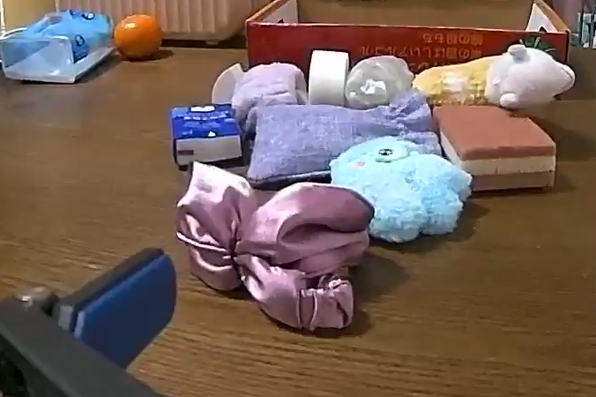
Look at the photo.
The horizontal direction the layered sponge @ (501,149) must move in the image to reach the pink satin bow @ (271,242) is left.
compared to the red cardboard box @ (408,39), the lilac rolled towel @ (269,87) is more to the left in this shot.
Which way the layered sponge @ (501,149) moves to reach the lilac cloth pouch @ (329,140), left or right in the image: left.
